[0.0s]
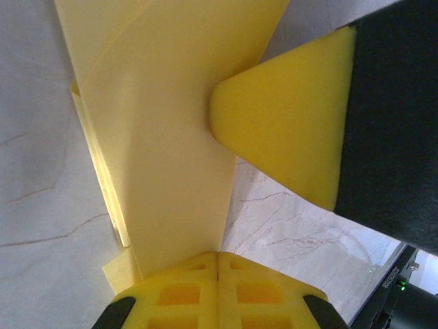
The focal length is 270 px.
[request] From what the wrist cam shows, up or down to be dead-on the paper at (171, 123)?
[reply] up
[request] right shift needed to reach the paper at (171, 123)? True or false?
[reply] false
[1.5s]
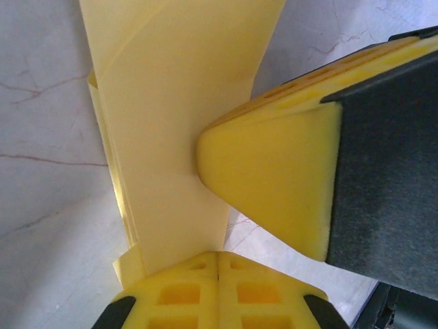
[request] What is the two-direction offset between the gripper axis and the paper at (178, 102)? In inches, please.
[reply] left by 0.4, then up by 2.2
